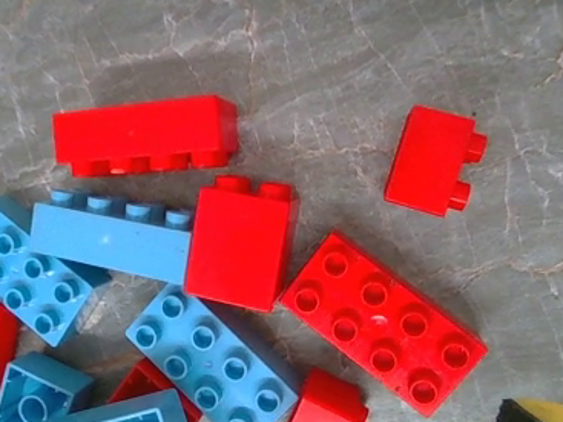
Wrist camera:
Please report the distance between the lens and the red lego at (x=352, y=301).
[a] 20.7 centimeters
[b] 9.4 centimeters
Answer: [a]
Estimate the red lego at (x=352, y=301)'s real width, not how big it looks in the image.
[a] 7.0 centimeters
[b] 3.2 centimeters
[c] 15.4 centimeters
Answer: [b]
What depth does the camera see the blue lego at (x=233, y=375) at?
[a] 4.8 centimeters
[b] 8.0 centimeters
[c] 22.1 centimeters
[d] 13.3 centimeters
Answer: [c]
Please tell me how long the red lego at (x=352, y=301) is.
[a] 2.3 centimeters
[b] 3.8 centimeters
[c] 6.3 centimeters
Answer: [c]
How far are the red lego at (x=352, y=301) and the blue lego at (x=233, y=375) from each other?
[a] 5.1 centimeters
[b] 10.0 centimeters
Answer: [a]
